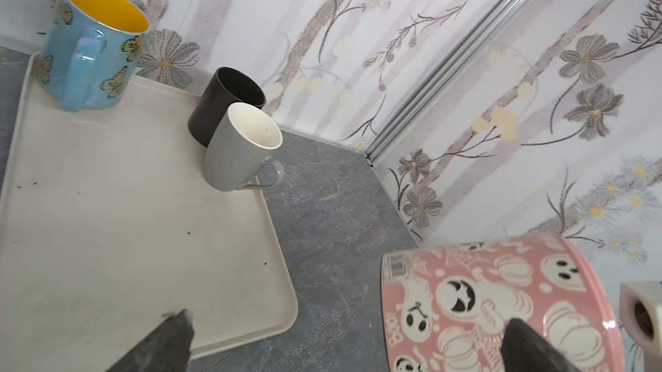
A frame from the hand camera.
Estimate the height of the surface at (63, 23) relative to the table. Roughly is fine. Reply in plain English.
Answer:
It's 0.09 metres up.
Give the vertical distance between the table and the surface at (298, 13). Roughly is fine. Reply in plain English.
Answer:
Its height is 0.20 metres.
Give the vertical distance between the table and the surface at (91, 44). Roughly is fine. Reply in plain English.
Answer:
Its height is 0.10 metres.
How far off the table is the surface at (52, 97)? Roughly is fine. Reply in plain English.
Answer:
It's 0.00 metres up.
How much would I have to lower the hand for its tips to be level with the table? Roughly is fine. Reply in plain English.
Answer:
I'd estimate 0.25 metres.
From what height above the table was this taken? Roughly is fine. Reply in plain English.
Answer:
The camera is at 0.32 metres.
